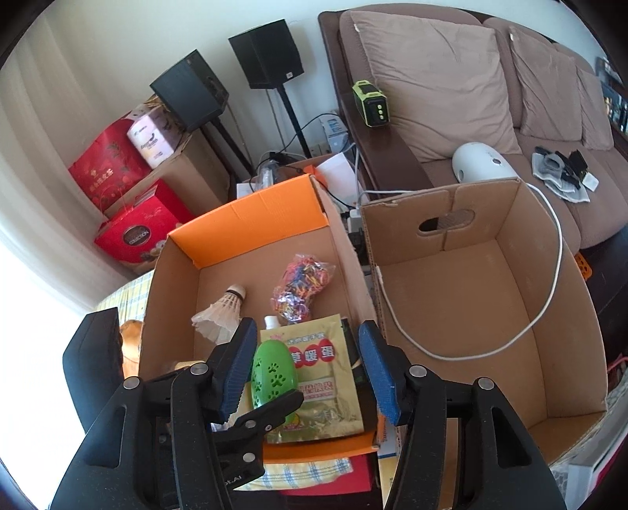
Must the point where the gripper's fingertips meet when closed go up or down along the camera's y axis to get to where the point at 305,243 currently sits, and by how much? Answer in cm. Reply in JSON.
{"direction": "up", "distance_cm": 6.2}

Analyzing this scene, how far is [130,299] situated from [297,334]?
0.42 m

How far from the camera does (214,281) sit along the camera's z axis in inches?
14.37

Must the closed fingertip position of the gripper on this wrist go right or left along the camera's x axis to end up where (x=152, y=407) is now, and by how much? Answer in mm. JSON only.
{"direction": "left", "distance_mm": 55}

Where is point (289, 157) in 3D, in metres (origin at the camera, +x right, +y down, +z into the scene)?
(-0.069, -0.393, 0.864)

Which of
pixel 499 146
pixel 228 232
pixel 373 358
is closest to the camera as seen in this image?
pixel 373 358

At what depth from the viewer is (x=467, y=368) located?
0.25 m

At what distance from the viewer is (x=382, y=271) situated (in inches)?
14.53

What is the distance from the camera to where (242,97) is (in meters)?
0.74

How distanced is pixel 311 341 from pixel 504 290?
0.31m

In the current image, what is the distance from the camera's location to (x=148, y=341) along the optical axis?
0.24 metres

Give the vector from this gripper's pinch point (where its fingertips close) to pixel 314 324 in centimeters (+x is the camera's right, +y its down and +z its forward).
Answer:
(0.6, 3.0, 11.6)

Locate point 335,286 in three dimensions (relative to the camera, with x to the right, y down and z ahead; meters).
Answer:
(0.034, 0.032, 0.297)

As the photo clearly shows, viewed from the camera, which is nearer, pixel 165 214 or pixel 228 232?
pixel 228 232

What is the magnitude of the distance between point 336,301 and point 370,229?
0.10 m

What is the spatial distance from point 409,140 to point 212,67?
0.73m

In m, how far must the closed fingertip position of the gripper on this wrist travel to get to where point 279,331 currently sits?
0.13

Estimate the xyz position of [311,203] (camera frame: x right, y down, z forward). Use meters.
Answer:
(0.005, -0.077, 0.321)

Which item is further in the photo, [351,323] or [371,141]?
[371,141]

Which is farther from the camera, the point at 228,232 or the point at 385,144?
the point at 385,144

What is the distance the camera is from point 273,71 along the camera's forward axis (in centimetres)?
56.4

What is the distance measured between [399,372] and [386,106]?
567 mm

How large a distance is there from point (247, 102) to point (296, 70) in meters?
0.25

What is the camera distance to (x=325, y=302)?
290mm

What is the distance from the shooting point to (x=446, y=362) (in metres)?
0.27

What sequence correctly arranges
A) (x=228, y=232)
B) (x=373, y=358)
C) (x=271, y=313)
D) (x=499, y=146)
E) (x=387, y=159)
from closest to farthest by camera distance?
1. (x=373, y=358)
2. (x=271, y=313)
3. (x=228, y=232)
4. (x=387, y=159)
5. (x=499, y=146)

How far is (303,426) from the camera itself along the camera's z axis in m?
0.18
